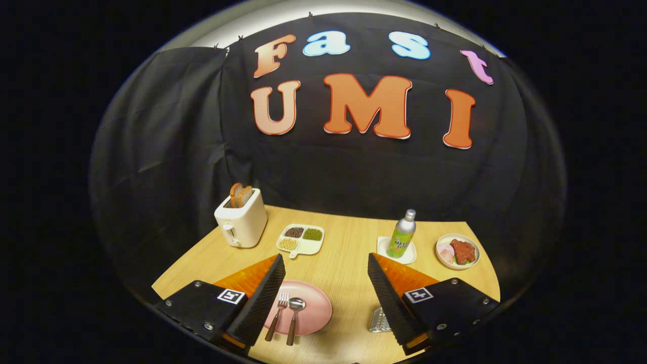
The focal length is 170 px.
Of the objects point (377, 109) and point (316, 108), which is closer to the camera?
point (377, 109)

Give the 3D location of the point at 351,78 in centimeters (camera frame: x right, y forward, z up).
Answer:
(9.4, 52.5, 51.6)

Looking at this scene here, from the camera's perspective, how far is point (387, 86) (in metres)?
0.502

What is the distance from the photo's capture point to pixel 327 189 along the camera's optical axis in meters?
0.812

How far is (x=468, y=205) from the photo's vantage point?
2.008ft

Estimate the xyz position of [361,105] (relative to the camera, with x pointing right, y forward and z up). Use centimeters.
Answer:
(13.4, 57.5, 38.2)

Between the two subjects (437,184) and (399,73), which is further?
(437,184)

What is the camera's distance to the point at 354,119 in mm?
614

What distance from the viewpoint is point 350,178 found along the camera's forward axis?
2.450 feet

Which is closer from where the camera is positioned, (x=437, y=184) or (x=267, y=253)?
(x=267, y=253)

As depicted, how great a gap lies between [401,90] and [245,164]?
935 millimetres

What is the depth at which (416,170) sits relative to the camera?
632 millimetres

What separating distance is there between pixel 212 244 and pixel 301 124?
69.8 centimetres

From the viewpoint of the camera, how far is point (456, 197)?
0.621 m

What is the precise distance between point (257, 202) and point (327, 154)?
15.08 inches

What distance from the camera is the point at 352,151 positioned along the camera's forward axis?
68.3cm

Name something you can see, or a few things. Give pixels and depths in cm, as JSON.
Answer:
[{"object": "cream toaster", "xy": [242, 219], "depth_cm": 44.6}, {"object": "small bowl", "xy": [438, 242], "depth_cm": 46.0}, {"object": "wooden table", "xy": [343, 273], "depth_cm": 42.0}, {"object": "pink plate", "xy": [316, 306], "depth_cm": 29.9}, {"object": "white divided dish", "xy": [301, 238], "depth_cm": 55.2}, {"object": "white coaster", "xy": [381, 246], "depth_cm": 50.8}]

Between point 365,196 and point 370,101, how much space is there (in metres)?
0.485
